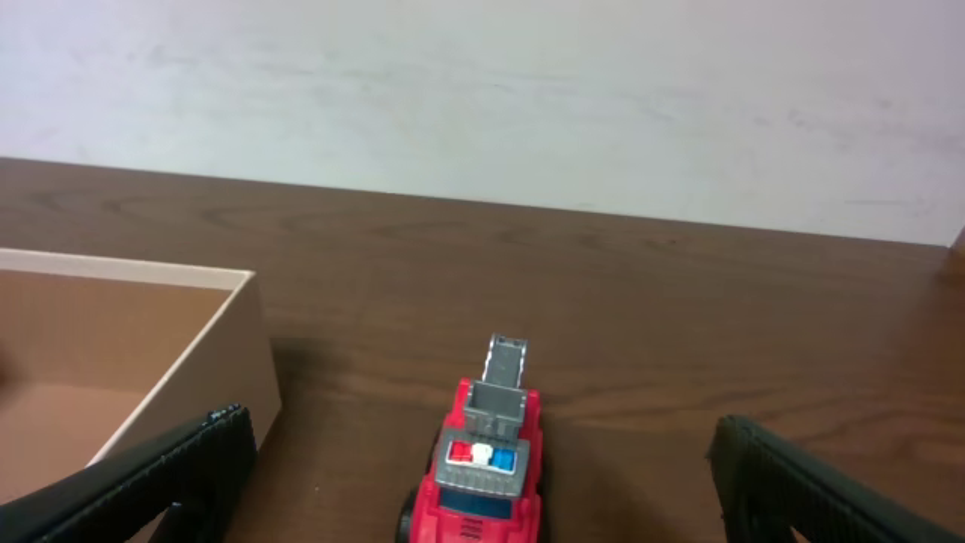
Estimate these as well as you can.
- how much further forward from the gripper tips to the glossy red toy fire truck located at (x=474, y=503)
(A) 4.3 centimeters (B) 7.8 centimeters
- B
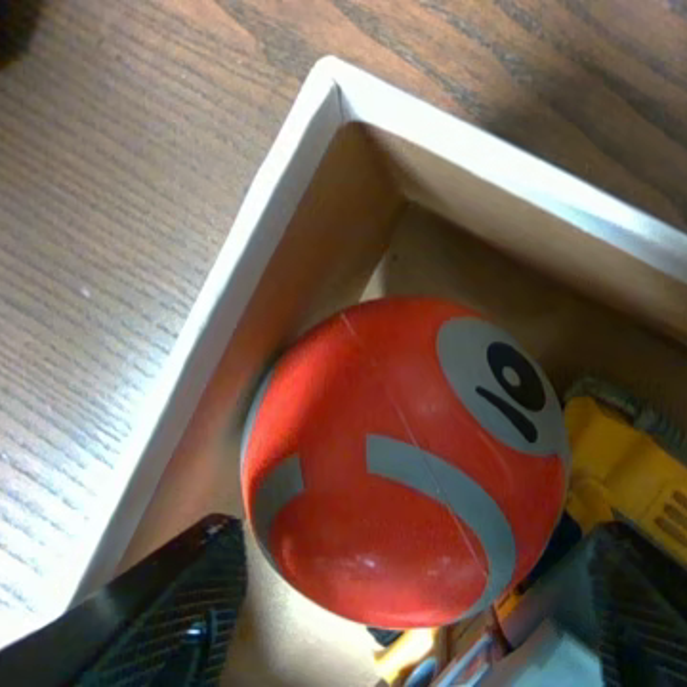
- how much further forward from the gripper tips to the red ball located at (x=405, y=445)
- 0.7 centimeters
